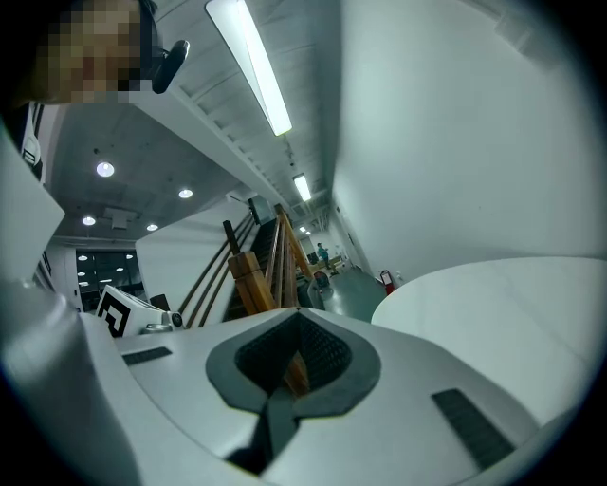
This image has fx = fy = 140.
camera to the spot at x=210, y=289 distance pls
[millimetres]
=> It's roughly 2133 millimetres from the lens.
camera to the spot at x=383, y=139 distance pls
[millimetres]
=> It's roughly 781 millimetres from the lens.
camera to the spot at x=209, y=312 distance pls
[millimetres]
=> It's roughly 1890 millimetres from the lens.
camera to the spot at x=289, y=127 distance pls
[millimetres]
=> It's roughly 1150 millimetres from the lens.
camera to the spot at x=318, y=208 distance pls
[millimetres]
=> It's roughly 4647 millimetres from the lens.
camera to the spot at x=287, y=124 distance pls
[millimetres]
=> It's roughly 1111 millimetres from the lens.
